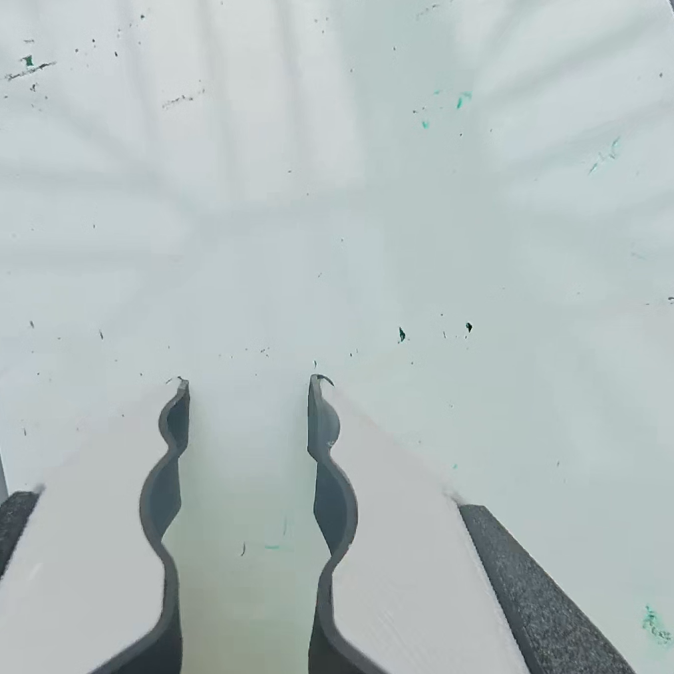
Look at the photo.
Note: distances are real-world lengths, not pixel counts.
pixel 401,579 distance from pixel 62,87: 178 mm
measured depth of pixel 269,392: 154 mm
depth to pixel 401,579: 76 mm
